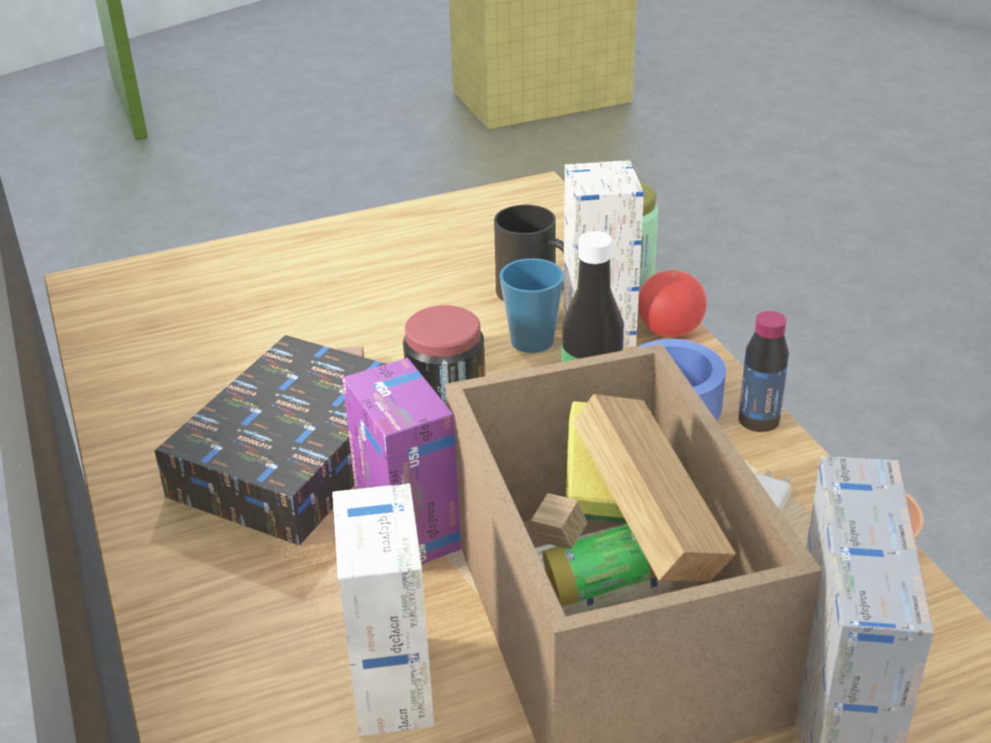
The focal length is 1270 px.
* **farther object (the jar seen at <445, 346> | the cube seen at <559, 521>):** the jar
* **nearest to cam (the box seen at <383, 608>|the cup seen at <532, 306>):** the box
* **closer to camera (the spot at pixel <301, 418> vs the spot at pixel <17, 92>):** the spot at pixel <301, 418>
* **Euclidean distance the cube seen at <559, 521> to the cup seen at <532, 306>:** 0.44 m
